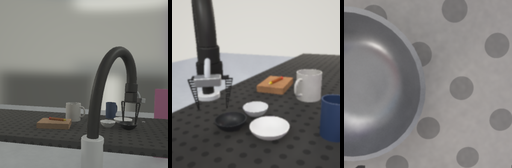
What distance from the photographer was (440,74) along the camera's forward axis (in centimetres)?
13.9

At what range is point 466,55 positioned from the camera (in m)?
0.137

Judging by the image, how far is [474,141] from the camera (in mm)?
148

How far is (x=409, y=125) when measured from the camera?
0.115 m

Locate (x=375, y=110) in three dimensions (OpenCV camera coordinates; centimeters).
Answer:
(-3.9, 1.9, 13.9)

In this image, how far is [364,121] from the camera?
13.7 cm

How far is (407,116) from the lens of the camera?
123 mm

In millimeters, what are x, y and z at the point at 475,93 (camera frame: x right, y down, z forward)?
(36, 7, 142)

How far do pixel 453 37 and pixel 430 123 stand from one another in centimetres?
6.7

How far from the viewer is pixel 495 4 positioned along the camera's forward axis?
0.432 ft

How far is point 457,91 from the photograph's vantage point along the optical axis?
142mm

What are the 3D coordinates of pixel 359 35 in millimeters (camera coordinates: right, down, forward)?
(-45, -32, 124)

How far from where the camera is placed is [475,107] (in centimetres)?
14.4
